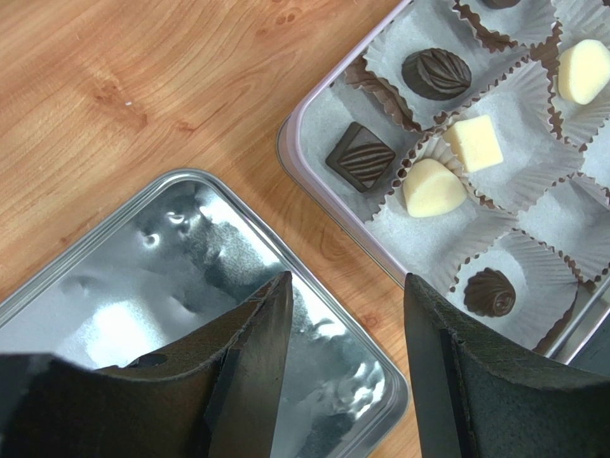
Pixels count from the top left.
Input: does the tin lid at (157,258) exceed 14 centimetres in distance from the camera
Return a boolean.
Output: true
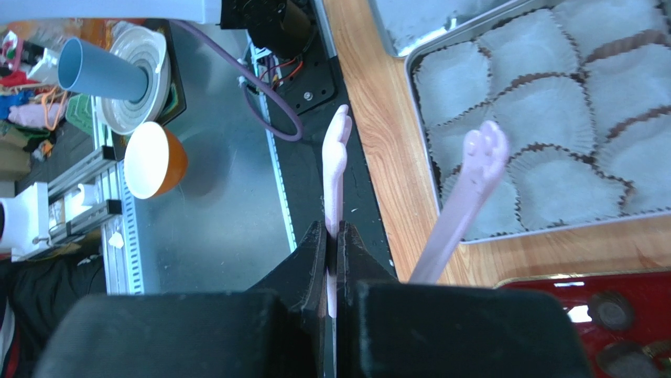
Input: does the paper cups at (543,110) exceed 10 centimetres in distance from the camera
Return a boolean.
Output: true
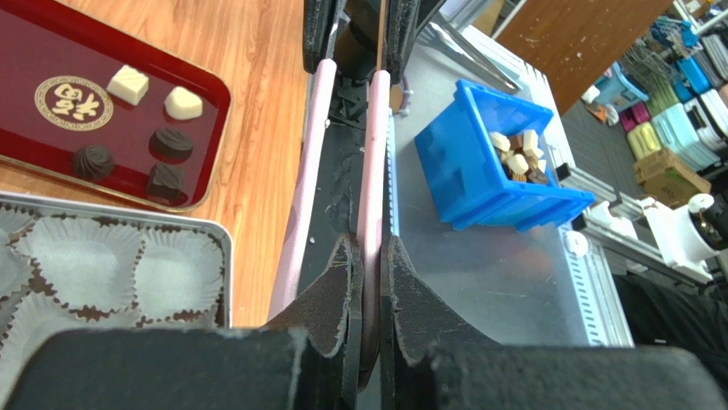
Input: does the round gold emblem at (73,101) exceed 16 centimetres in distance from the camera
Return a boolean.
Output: true
